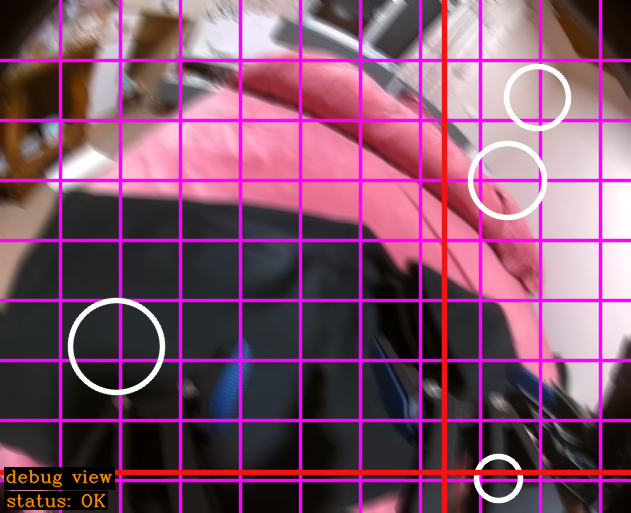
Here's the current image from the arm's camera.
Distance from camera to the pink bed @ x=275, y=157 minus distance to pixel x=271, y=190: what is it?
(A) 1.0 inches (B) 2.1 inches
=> B
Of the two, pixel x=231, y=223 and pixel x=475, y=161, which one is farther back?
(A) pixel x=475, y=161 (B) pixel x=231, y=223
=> A
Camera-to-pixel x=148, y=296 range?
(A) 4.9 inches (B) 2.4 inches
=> A
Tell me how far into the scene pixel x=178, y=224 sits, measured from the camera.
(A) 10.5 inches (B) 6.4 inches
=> B
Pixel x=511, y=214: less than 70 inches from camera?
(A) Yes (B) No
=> A
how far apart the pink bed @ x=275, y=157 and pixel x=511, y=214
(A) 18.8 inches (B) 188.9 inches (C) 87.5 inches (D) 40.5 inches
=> D
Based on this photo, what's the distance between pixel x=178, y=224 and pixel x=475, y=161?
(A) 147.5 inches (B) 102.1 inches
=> B
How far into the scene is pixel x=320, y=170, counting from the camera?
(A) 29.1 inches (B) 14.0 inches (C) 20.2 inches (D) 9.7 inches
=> B
